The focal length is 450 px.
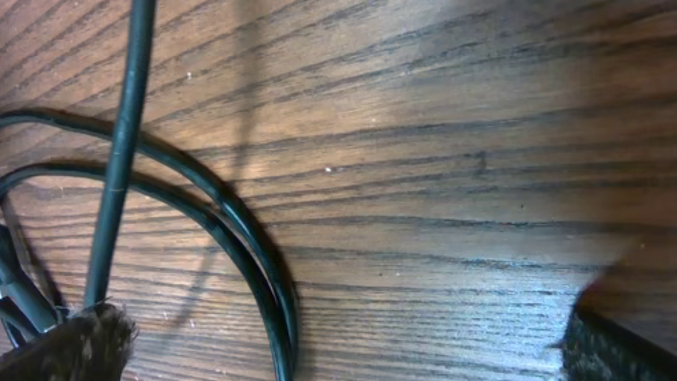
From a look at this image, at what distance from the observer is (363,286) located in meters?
0.119

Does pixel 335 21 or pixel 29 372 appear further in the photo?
pixel 335 21

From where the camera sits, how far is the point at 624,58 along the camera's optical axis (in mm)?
74

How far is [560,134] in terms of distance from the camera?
0.083m

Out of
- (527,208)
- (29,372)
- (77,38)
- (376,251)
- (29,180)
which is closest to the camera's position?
(29,372)

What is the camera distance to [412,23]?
0.088m

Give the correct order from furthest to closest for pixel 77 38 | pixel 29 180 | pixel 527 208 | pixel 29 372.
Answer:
pixel 29 180
pixel 77 38
pixel 527 208
pixel 29 372

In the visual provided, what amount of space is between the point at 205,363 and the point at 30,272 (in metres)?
0.099

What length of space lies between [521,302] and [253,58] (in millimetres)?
85

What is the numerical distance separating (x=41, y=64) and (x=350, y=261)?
121mm

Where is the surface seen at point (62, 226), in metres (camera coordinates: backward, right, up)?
(-0.175, -0.107, -0.014)

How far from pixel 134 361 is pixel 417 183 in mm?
150

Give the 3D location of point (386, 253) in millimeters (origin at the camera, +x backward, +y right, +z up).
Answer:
(-111, 12, -16)

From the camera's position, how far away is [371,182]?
0.348ft

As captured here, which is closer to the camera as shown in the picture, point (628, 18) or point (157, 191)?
point (628, 18)

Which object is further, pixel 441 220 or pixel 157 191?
pixel 157 191

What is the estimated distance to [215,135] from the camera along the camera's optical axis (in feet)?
0.403

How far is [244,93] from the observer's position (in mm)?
113

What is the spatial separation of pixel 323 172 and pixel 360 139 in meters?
0.014

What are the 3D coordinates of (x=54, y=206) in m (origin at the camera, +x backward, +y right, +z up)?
(-0.173, -0.109, -0.006)

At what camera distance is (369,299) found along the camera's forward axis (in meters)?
0.119

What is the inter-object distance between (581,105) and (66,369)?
101 mm

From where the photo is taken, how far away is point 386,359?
12.4 cm
